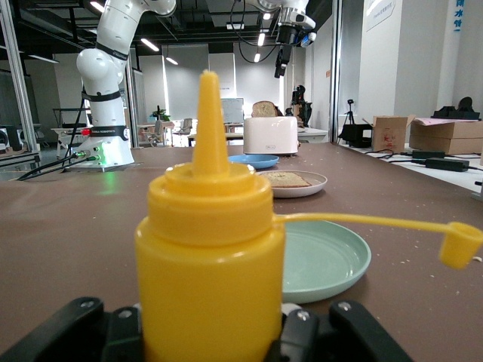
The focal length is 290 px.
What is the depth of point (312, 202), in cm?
58.8
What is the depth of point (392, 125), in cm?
127.2
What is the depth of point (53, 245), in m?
0.411
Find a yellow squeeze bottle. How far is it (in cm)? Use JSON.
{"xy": [207, 265], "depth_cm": 7.6}
